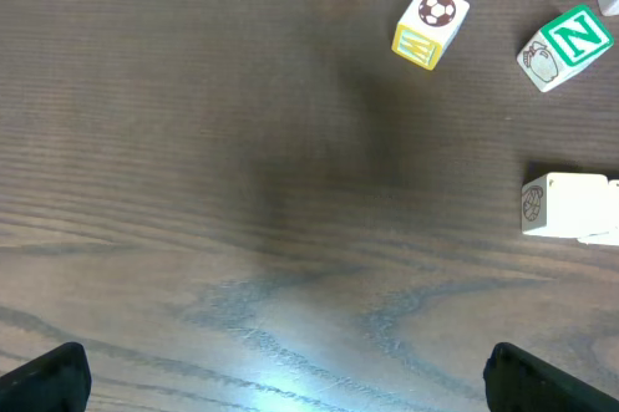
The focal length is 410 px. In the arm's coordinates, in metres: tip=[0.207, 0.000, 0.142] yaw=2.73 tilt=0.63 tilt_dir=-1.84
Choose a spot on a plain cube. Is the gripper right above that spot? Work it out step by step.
Plain cube: pixel (563, 198)
Where the gripper would land: (306, 322)
Gap right in the picture ≈ 0.136 m
Gap up in the picture ≈ 0.067 m
Picture right, in the arm's axes = (cos(yaw), sin(yaw)) = (cos(2.73), sin(2.73)) = (-0.916, 0.400)
Picture up, in the arm's axes = (-sin(yaw), cos(yaw)) = (-0.400, -0.916)
Move = gap right × picture right + gap up × picture up = 0.136 × (-0.916, 0.400) + 0.067 × (-0.400, -0.916) = (-0.151, -0.007) m
New position = tip + move = (0.207, 0.000) + (-0.151, -0.007) = (0.056, -0.007) m
Length of the move = √((-0.151)² + (-0.007)²) = 0.151 m
Lined up (within 0.02 m)? 0.151 ≥ 0.02, so no
